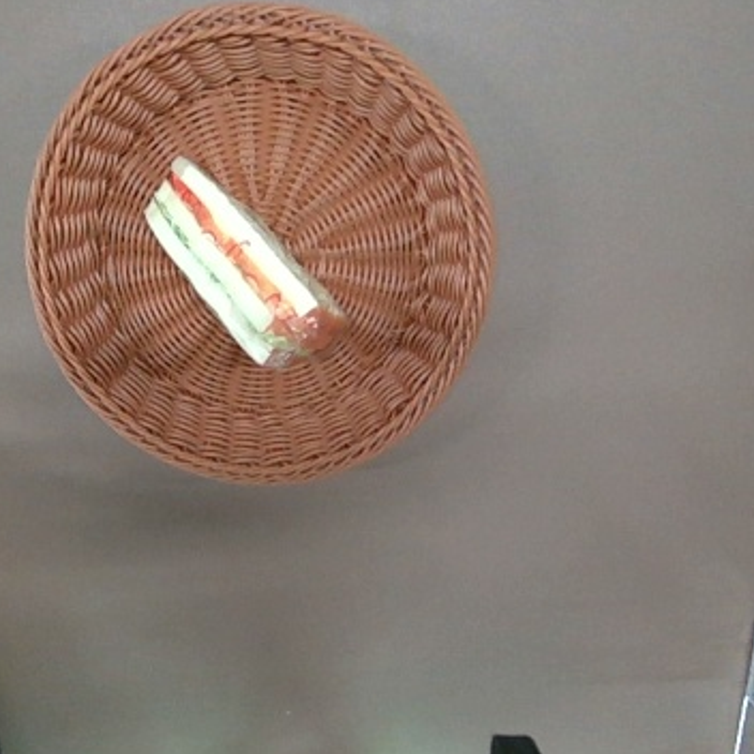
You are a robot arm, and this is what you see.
1. Of the two sideways gaps around the sandwich, is the gap to the left border the larger one? Return JSON.
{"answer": "no"}
2. If the arm reached for the image centre instead of the sandwich, which way would it be off from the sandwich, left or right? Return JSON.
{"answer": "right"}
